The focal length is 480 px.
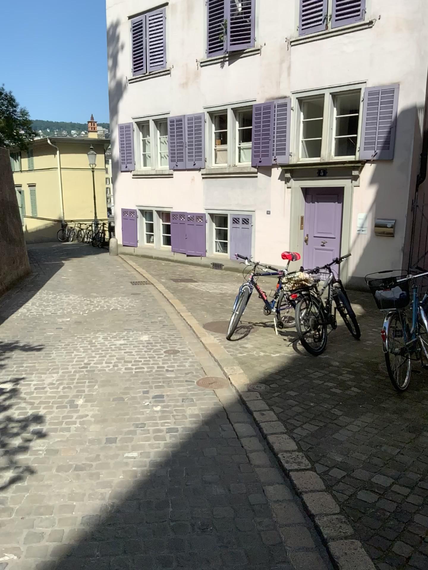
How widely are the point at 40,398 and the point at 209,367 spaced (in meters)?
1.54

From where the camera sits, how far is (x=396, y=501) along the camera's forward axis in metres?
2.49

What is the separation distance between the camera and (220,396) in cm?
390

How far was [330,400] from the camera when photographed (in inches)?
150

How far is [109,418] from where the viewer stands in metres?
3.49

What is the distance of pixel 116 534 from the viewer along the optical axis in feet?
7.33

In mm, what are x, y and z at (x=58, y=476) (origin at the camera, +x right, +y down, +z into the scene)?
(-891, 1098, 2707)

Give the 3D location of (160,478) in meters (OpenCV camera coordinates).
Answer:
(-0.31, 1.11, 2.72)

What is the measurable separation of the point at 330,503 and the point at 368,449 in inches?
27.8

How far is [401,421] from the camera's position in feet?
11.4

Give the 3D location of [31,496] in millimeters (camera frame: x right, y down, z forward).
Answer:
(-968, 1125, 2514)

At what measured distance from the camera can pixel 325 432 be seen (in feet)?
10.7

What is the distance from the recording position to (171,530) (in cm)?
228

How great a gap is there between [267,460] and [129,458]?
0.85 m

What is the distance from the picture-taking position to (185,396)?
154 inches
